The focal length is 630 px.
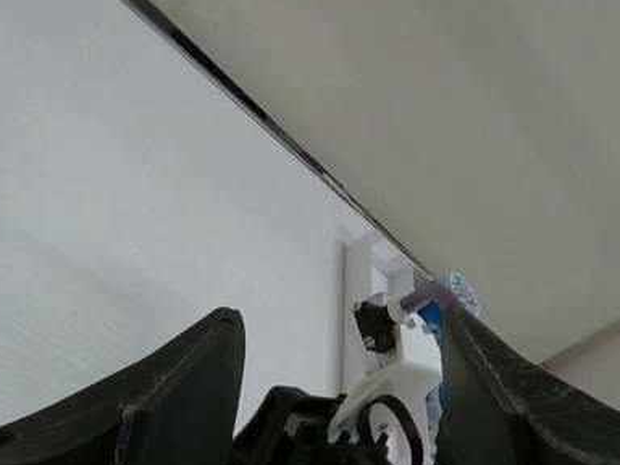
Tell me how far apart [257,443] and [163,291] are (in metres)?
0.197

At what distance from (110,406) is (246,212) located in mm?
510

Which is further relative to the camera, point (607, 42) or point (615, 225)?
point (615, 225)

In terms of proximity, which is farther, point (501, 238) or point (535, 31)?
point (501, 238)

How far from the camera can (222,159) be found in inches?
24.26

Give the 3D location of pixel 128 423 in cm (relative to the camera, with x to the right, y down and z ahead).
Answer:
(-2.3, 2.4, 8.2)

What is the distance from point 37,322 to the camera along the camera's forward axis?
0.369 metres

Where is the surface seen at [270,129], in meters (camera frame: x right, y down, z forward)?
(-0.044, -0.117, 0.732)

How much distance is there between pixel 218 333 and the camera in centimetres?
12.5

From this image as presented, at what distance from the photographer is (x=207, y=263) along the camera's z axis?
0.512 m

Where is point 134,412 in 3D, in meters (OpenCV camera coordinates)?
(-0.023, 0.024, 0.086)

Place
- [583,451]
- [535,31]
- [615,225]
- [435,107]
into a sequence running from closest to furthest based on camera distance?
[583,451], [535,31], [435,107], [615,225]

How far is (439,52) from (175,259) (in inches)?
15.35

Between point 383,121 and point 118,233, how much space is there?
15.75 inches

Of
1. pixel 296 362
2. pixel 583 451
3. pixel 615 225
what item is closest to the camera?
pixel 583 451

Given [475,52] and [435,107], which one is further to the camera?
[435,107]

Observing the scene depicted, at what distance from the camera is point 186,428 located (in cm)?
10.3

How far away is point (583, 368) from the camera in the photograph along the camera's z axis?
1.016 meters

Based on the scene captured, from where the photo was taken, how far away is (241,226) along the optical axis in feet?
1.894

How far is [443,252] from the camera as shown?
903mm

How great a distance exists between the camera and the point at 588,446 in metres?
0.063

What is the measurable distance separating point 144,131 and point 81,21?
0.113 m

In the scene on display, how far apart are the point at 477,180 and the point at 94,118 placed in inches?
19.45
